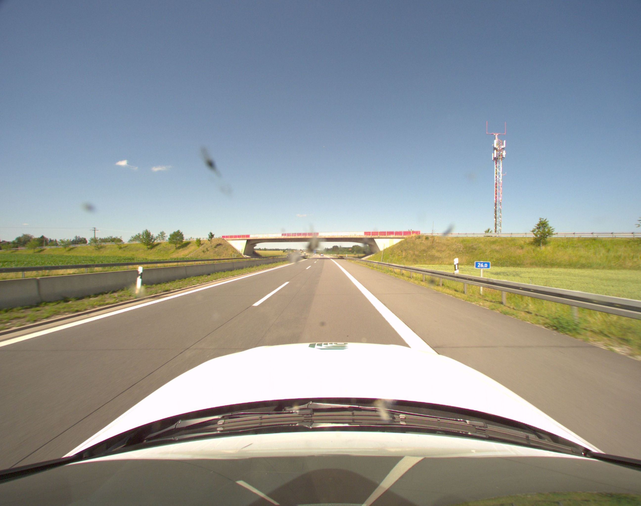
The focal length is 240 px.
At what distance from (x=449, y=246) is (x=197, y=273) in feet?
147

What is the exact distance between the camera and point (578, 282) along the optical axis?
63.8ft

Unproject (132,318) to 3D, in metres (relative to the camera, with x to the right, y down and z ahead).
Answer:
(-4.76, 1.62, 5.93)

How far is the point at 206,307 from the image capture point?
7086 millimetres

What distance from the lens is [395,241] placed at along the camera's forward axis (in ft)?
183

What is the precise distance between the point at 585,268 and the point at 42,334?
46861 mm

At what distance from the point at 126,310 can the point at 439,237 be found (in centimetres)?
5221

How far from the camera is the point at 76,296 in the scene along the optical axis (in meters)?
7.72

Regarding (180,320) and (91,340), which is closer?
(91,340)

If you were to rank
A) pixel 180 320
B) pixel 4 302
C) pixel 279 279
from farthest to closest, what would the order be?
pixel 279 279, pixel 4 302, pixel 180 320

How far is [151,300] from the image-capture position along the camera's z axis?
8.37m

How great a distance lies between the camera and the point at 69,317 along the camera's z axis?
6294 mm

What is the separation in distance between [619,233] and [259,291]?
61.2m

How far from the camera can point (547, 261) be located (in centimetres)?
3573

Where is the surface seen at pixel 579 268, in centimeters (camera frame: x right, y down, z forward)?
(3332, 219, 3145)

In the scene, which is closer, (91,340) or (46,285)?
(91,340)

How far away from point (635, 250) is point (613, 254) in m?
2.59

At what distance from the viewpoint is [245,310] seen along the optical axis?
649cm

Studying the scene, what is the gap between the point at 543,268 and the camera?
106ft

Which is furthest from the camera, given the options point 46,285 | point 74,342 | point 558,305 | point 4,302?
point 46,285

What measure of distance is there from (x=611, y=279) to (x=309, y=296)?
28779 mm

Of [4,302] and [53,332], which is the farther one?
[4,302]

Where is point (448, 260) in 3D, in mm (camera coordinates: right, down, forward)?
(21918, 1570, 42400)
